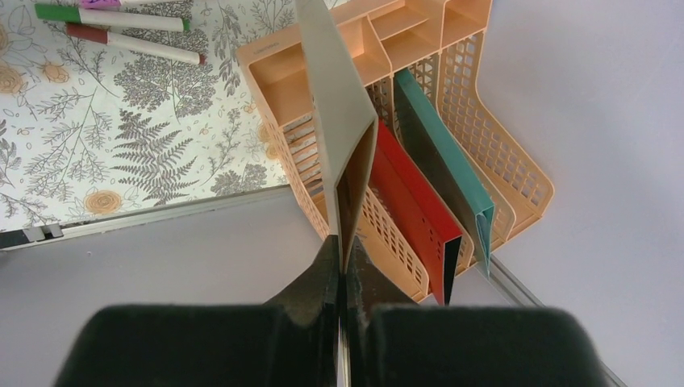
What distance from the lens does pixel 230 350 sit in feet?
0.102

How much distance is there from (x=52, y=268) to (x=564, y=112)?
77.0cm

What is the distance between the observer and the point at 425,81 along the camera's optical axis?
52.4 centimetres

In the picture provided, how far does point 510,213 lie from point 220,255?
0.450 m

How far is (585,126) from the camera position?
498 mm

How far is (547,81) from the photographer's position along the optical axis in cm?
53.1

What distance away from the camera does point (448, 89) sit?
24.14 inches

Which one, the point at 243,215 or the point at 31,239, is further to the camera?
the point at 243,215

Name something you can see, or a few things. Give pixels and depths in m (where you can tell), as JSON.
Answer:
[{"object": "teal folder", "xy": [443, 166], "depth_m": 0.396}, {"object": "beige-grey folder", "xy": [334, 113]}, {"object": "red folder", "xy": [410, 201], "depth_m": 0.372}]

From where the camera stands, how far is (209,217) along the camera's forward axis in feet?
1.990

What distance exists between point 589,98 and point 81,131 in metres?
0.648

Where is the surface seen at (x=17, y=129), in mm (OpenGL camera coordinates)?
(-332, 69, -349)

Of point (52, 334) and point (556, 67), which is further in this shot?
point (556, 67)

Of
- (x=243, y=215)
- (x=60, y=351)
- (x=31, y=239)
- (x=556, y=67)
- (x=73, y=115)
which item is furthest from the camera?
(x=243, y=215)

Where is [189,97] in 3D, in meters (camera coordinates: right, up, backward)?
(-0.188, 0.122, -0.420)

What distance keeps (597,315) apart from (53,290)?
78.4 centimetres

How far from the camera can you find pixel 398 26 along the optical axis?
0.442 meters

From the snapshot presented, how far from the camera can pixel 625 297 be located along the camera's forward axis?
0.497 m
